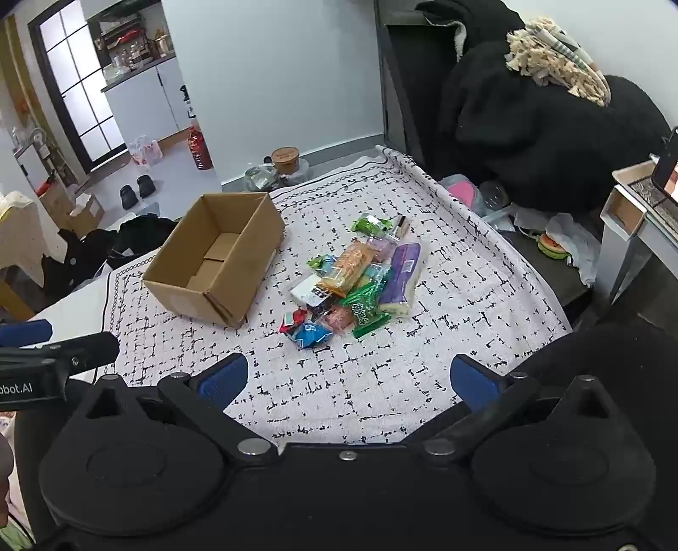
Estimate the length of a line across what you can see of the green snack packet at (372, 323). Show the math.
Real size ≈ 5.6 cm
Edges: (354, 336), (389, 313)
Size in pixels = √((389 − 354)² + (336 − 313)²) = 42 px
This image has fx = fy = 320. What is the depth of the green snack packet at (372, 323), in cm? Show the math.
Depth = focal length × real size ÷ size in pixels = 320 × 5.6 ÷ 42 = 42.7 cm
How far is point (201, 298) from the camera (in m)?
0.386
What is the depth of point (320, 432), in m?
0.343
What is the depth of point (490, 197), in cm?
56.8
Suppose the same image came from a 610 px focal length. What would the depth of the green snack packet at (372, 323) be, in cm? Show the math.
Depth = focal length × real size ÷ size in pixels = 610 × 5.6 ÷ 42 = 81.3 cm
